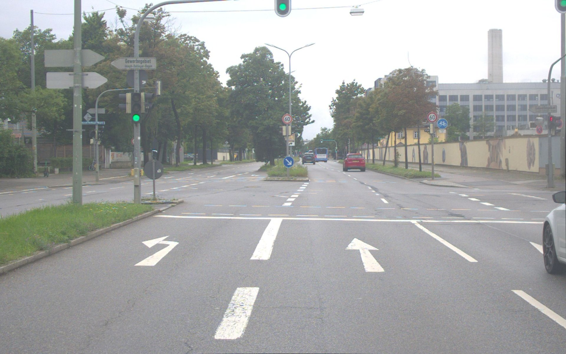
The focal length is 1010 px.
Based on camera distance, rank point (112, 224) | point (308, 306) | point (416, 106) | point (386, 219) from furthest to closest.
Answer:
point (416, 106)
point (386, 219)
point (112, 224)
point (308, 306)

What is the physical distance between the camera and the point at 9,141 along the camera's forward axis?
67701 mm

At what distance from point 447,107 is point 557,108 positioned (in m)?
19.0

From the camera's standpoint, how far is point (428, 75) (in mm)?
63360

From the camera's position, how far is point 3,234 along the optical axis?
15204 millimetres

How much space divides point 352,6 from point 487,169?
29.3 m

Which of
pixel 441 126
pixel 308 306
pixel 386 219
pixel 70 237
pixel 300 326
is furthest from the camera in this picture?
pixel 441 126

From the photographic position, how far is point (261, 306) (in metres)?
9.85

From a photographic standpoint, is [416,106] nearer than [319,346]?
No

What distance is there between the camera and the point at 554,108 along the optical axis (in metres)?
44.7

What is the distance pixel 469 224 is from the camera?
21751 millimetres

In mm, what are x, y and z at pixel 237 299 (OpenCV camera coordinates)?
(-454, 1295, 10424)

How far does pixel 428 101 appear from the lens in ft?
208

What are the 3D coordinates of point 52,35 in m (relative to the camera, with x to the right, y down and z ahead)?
(-17.76, -10.65, 78.39)

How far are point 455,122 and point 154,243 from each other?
43.2 metres

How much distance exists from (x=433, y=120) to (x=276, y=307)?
61426 mm

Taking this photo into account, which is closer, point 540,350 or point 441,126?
point 540,350

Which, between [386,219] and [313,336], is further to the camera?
[386,219]

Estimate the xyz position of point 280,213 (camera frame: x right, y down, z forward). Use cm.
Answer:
(-2, 100, 2511)

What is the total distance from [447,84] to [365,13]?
47.0ft

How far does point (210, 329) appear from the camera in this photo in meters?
8.58

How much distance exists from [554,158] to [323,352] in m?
49.8

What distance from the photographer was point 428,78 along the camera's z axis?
206 feet
